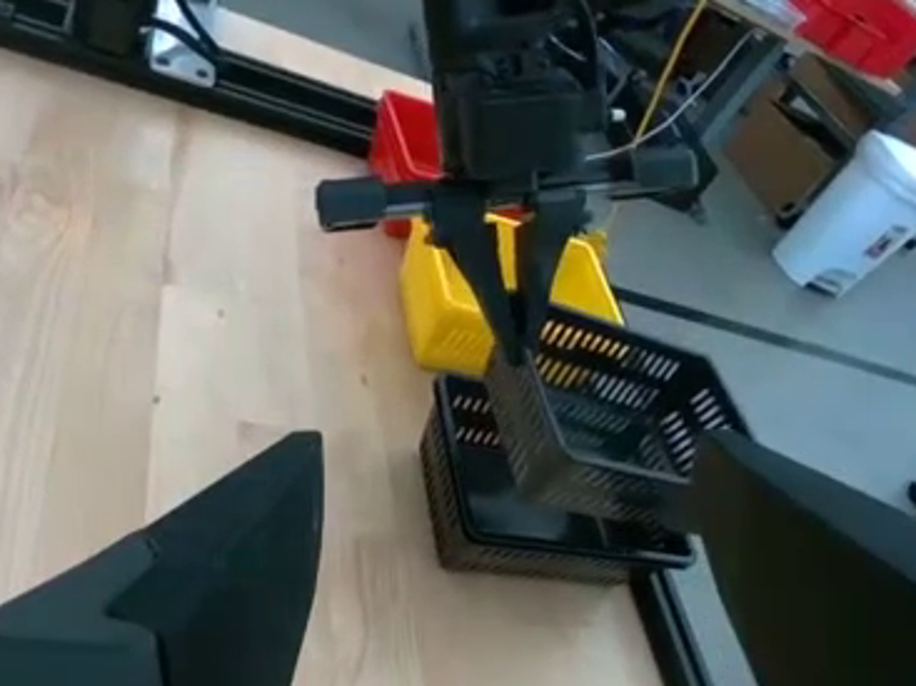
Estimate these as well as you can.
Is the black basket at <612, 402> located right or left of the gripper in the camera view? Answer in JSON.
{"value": "right"}

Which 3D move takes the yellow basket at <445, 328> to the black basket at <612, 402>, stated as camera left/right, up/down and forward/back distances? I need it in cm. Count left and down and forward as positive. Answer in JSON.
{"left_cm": -10.6, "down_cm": 4.7, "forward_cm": -0.7}

